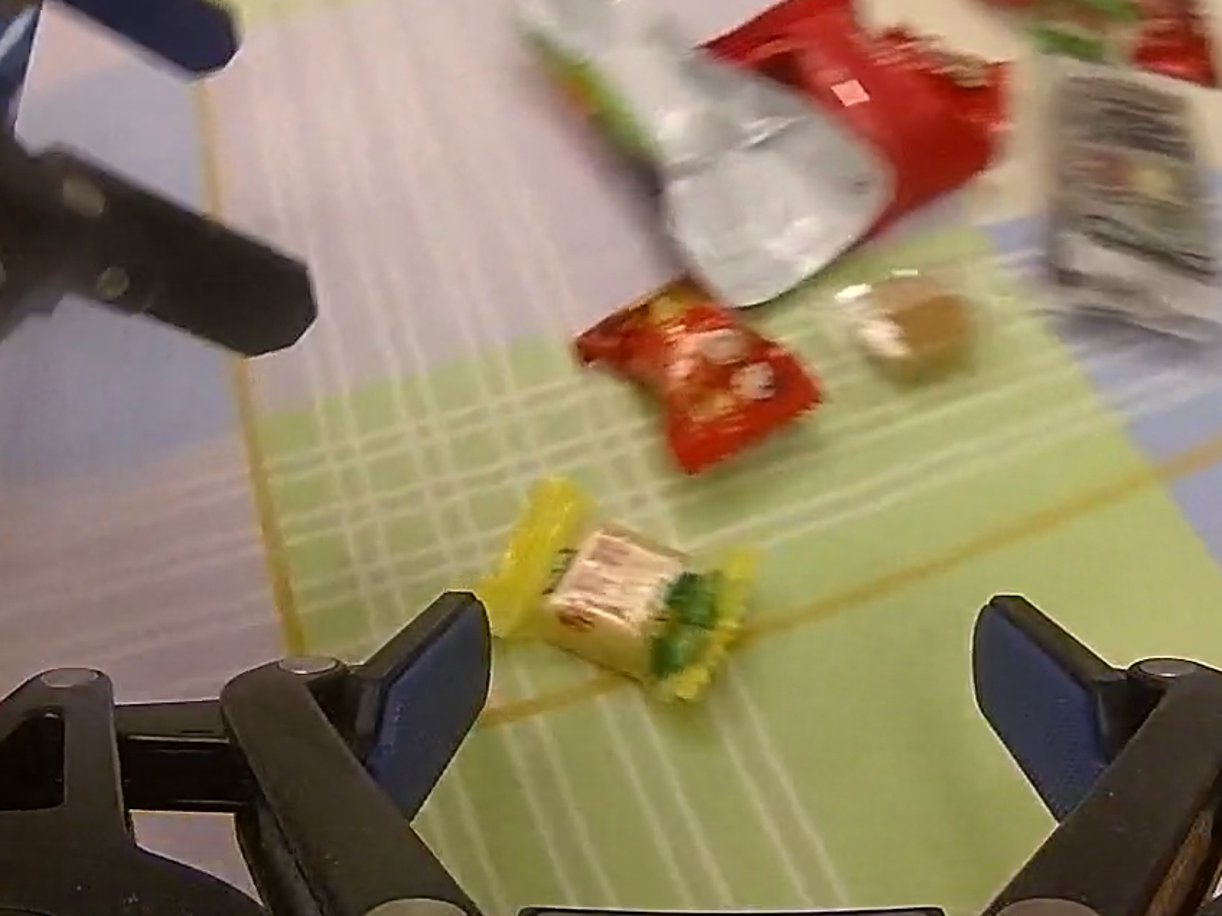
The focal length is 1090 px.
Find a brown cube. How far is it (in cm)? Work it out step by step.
Pixel: (912, 329)
Edge pixels: (884, 276), (939, 378)
Span in pixels = √((939 - 884)² + (378 - 276)²) = 116 px
Actual span ≈ 2.4 cm
Depth = focal length · actual span / span in pixels = 1090 · 2.4 / 116 = 22.6 cm
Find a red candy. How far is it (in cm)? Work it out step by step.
Pixel: (701, 368)
Edge pixels: (636, 304), (763, 442)
Span in pixels = √((763 - 636)² + (442 - 304)²) = 188 px
Actual span ≈ 3.8 cm
Depth = focal length · actual span / span in pixels = 1090 · 3.8 / 188 = 22.0 cm
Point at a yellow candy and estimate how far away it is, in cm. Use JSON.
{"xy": [623, 590], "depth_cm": 18.1}
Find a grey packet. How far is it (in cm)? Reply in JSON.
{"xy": [1134, 204], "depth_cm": 23.4}
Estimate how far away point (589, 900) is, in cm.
15.8
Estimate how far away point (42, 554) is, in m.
0.19
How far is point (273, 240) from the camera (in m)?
0.24
